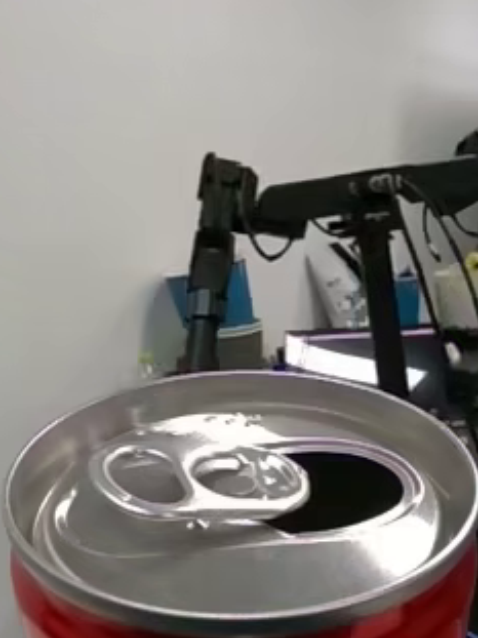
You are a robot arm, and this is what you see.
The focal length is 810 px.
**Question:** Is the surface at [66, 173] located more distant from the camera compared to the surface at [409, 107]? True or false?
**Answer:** false

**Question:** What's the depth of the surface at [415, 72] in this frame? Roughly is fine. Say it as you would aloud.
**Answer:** ten feet

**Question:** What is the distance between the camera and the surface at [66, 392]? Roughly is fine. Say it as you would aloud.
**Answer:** six feet

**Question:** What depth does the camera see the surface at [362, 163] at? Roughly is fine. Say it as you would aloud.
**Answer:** nine feet

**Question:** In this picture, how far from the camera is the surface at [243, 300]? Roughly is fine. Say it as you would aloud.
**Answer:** six feet

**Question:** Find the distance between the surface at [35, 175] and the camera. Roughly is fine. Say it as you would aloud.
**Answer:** five feet

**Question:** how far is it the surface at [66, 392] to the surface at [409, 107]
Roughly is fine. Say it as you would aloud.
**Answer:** seven feet

